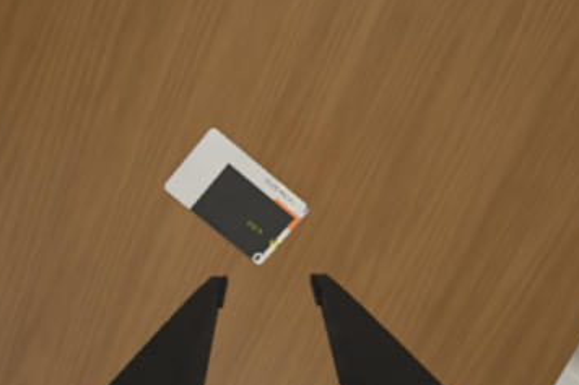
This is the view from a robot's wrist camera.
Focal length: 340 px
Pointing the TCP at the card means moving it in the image up.
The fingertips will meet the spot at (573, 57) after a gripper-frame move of 20 centimeters right, 11 centimeters up and 9 centimeters forward.
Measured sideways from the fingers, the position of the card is 2 centimeters left.
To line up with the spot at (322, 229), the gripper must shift right.
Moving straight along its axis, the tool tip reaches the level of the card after 9 centimeters.
